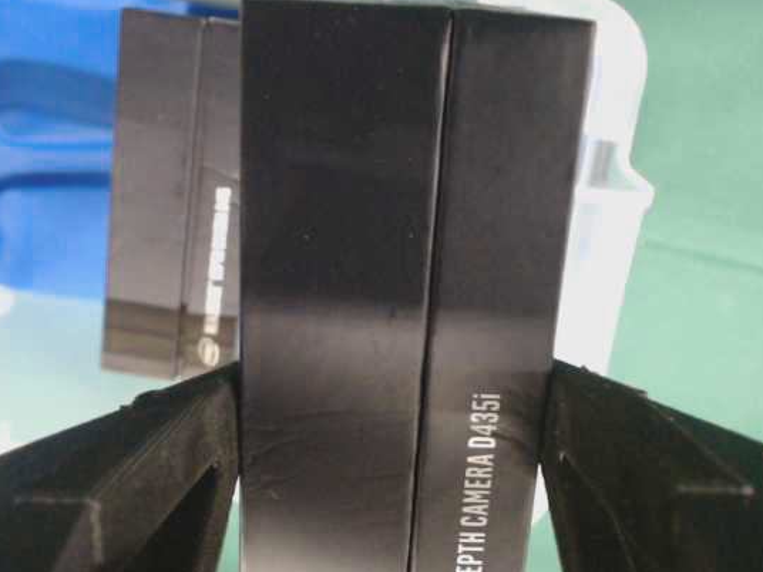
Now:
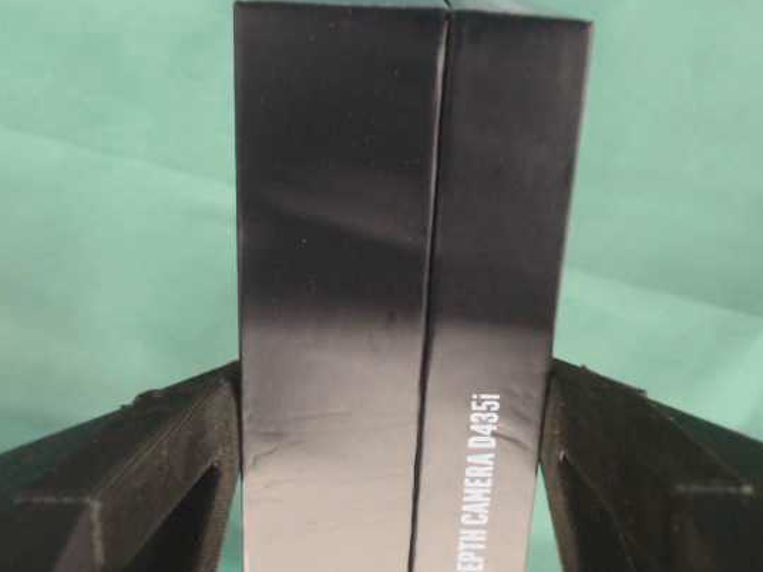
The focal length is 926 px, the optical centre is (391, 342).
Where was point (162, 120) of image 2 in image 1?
hidden
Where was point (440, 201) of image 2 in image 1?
moved
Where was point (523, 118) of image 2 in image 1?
moved
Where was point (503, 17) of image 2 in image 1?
moved
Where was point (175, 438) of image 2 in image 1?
on the gripper
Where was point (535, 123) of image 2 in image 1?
moved
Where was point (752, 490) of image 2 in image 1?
on the gripper
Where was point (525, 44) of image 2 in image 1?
moved
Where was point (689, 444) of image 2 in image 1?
on the gripper
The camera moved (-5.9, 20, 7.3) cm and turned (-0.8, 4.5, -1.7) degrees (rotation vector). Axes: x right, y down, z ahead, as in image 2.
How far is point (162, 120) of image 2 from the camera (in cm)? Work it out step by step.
In image 1: hidden, so can't triangulate
Depth by eye ≈ 44.7 cm
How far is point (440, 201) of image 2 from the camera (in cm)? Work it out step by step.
In image 1: it moved, so can't triangulate
Depth by eye ≈ 14.1 cm
